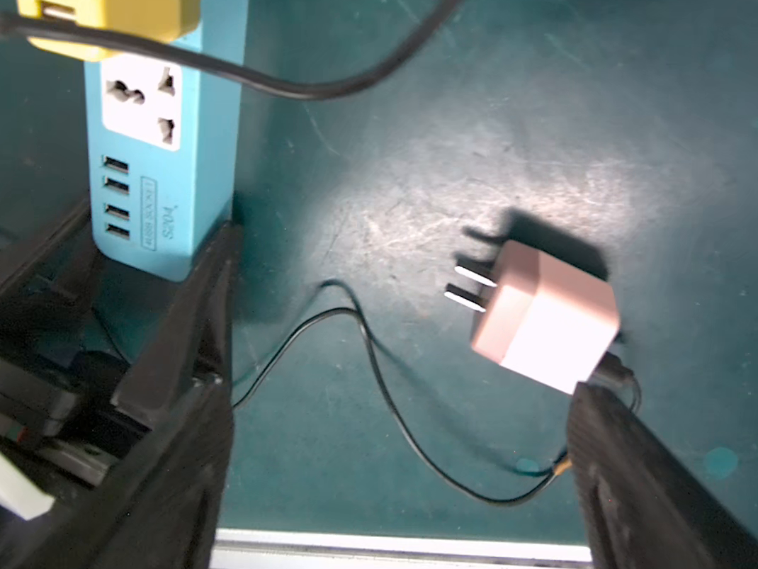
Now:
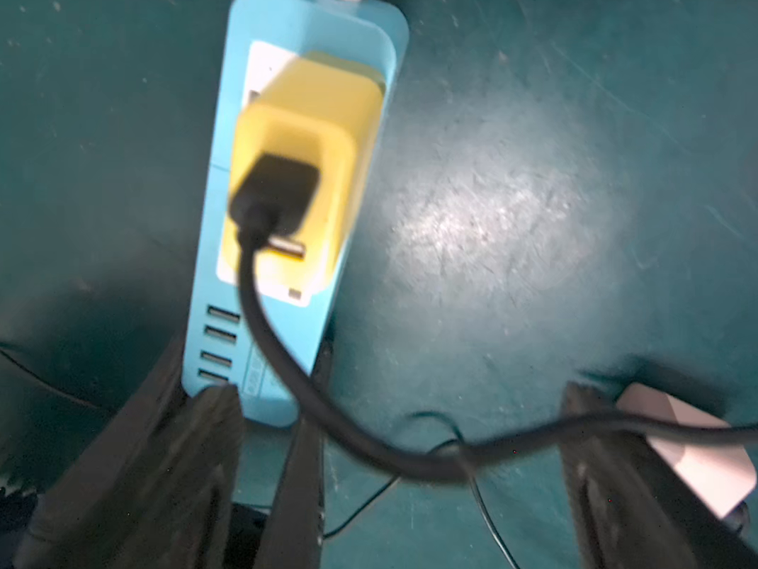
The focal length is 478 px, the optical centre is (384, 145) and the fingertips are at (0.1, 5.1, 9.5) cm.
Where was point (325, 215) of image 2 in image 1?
out of view
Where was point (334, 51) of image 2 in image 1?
out of view
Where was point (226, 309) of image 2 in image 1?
[118, 159]
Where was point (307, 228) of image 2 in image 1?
out of view
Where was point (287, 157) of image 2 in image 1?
out of view
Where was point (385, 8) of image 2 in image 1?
out of view
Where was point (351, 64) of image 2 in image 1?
out of view
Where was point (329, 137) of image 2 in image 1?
out of view
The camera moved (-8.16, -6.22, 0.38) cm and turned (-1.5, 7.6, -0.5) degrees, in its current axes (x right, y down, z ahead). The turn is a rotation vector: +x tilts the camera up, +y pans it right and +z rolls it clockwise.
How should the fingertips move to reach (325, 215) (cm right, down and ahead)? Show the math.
Match in image 1: out of view, so can't triangulate
Depth by eye: about 10.8 cm
Right of the camera = (x - centre x) * depth / focal length = (325 - 384) * 10.8 / 478 = -1.3 cm
Down from the camera = (y - centre y) * depth / focal length = (215 - 145) * 10.8 / 478 = 1.6 cm
Offset = (right, down, depth) - fingertips = (-1.3, 1.6, 10.8) - (0.1, 5.1, 9.5) = (-1.4, -3.5, 1.3) cm
Is that point where the fingertips would close? no
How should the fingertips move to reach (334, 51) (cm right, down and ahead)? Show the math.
Match in image 1: out of view, so can't triangulate
Depth by eye: about 13.3 cm
Right of the camera = (x - centre x) * depth / focal length = (334 - 384) * 13.3 / 478 = -1.4 cm
Down from the camera = (y - centre y) * depth / focal length = (51 - 145) * 13.3 / 478 = -2.6 cm
Offset = (right, down, depth) - fingertips = (-1.4, -2.6, 13.3) - (0.1, 5.1, 9.5) = (-1.5, -7.7, 3.8) cm
Is that point where the fingertips would close? no
